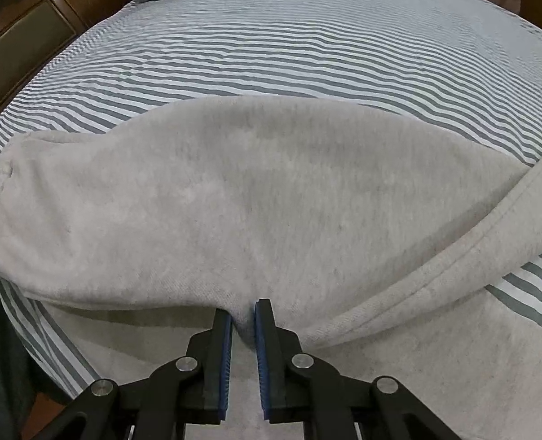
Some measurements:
Looking through the camera, the grey pants near <244, 202> is about 5.8 inches away.
The spot at <253, 156> and the striped bed near <288, 46> differ in depth, and the closer of them is the spot at <253, 156>.
Going straight from the grey pants near <244, 202> to the striped bed near <288, 46> covers 11.2 inches.
